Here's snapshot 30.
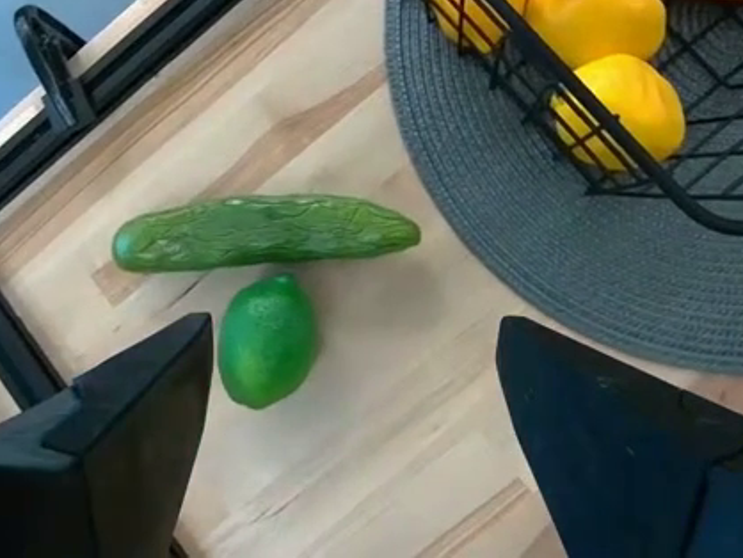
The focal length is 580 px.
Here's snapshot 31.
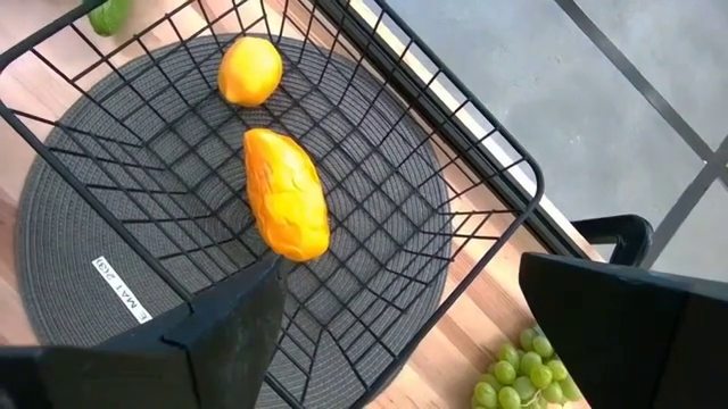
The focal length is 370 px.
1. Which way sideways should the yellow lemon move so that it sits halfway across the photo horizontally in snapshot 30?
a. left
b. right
a
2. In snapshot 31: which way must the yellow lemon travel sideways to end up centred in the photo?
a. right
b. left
a
